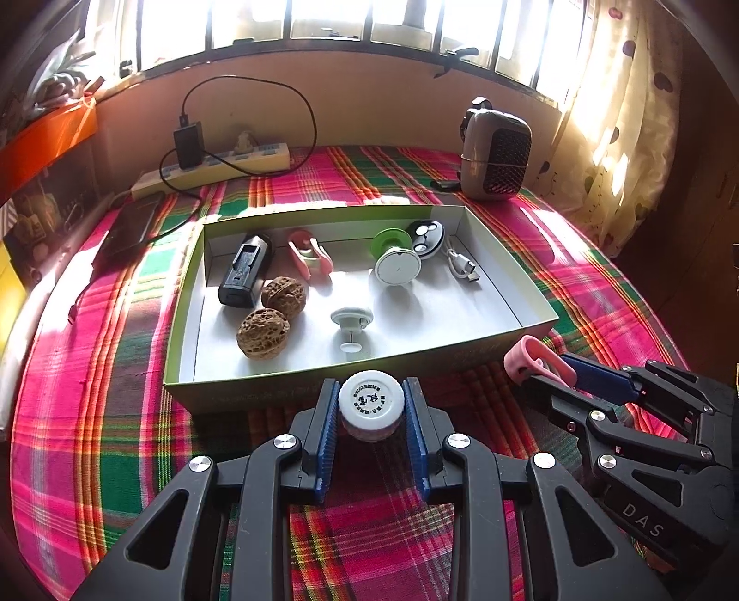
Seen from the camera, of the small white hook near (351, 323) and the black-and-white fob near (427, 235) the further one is the black-and-white fob.
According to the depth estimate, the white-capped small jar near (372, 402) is 0.109 metres from the camera.
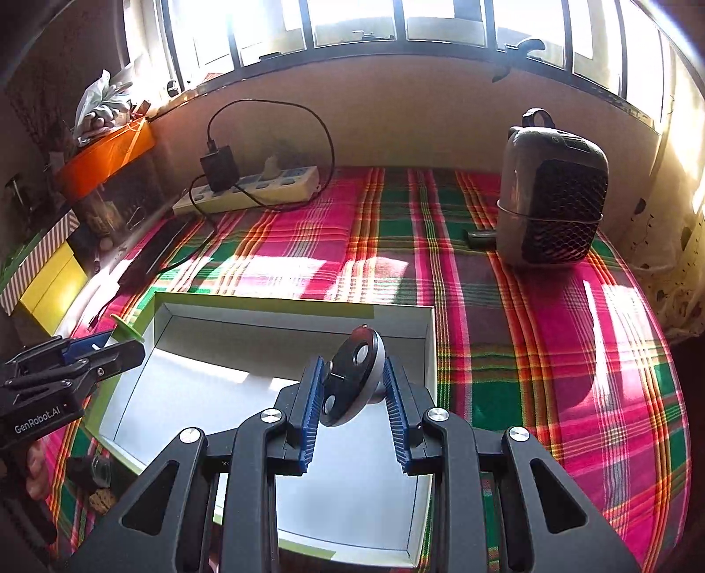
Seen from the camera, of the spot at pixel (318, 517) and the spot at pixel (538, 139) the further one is the spot at pixel (538, 139).
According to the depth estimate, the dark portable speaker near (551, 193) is 0.159 metres from the camera.
